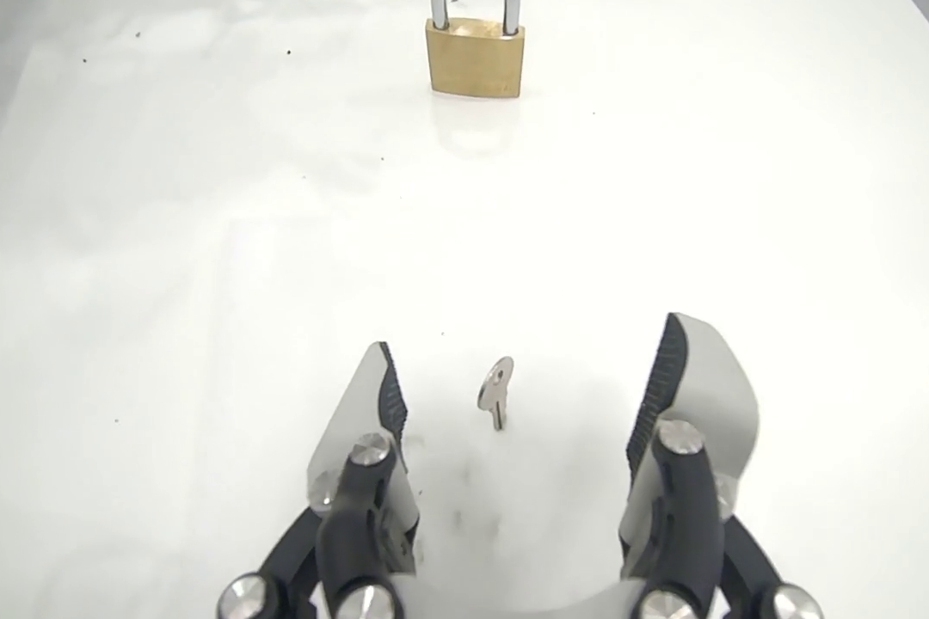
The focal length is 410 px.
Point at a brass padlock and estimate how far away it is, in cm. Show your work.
Pixel: (475, 57)
Edges: (427, 21), (518, 21)
Size in the image = 518 - 427 = 91 px
True size ~ 4.0 cm
Distance = focal length * true size / size in the image = 410 * 4.0 / 91 = 18.0 cm
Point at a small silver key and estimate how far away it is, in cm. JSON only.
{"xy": [494, 407], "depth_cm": 15.0}
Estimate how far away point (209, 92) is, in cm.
19.8
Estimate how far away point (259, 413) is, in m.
0.150
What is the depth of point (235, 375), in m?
0.154
